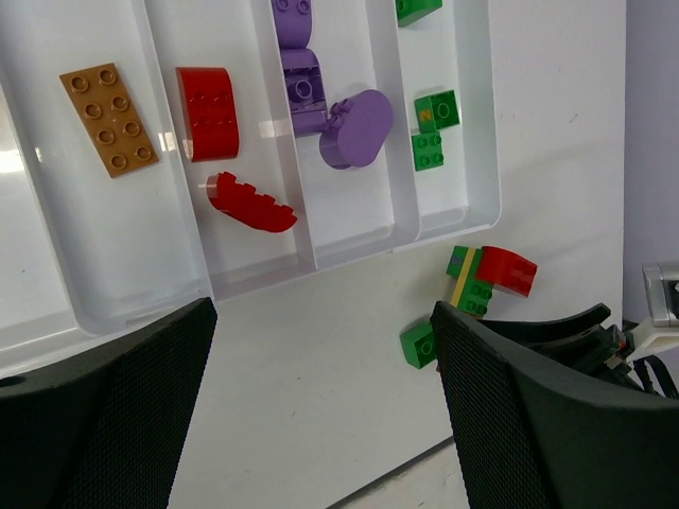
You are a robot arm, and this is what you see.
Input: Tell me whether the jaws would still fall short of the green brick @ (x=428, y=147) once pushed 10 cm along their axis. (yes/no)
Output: Yes.
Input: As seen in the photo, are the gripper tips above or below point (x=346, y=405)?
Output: Above.
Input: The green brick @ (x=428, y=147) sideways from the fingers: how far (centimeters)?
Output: 8.4 cm to the right.
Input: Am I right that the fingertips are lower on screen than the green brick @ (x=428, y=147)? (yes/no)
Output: Yes.
